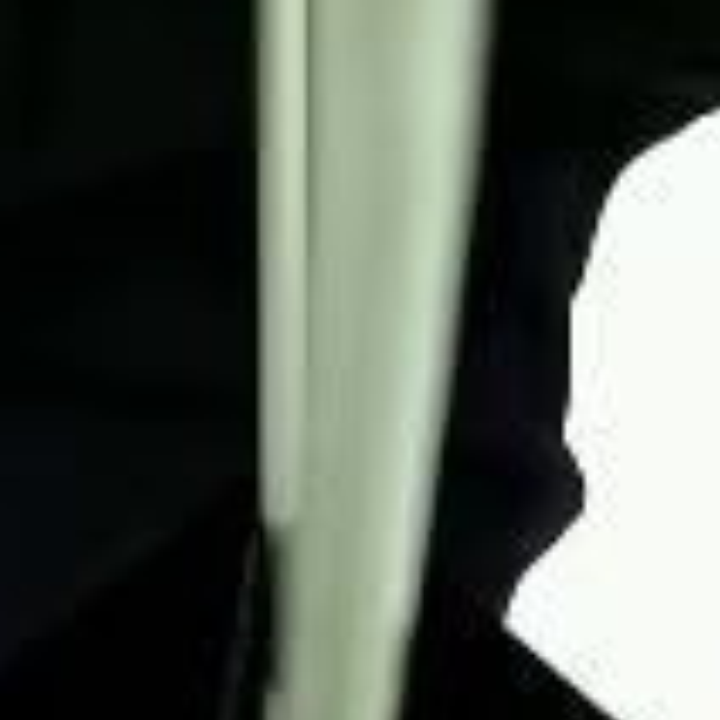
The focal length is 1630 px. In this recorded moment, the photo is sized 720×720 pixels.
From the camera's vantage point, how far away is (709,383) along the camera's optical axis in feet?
1.095

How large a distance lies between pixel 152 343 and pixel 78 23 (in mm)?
51

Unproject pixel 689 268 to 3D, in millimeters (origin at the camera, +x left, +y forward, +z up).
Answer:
(-65, 330, 18)

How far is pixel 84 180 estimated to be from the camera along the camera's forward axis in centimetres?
25.0

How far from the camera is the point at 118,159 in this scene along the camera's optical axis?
251mm

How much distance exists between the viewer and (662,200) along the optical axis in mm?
326

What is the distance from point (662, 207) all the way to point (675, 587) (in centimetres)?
7.6

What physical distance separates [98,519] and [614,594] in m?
0.118

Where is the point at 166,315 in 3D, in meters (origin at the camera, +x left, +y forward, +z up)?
(0.031, 0.257, 0.007)

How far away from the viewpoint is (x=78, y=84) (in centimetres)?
24.7

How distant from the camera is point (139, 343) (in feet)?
0.840

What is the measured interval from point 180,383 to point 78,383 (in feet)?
0.055

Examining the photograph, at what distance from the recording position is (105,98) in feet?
0.816

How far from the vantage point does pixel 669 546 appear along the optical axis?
1.094ft

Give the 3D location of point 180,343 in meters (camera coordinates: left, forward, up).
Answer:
(0.029, 0.258, 0.003)

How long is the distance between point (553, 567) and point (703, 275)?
6.6cm

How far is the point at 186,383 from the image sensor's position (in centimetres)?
26.0

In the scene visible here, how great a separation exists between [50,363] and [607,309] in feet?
0.394
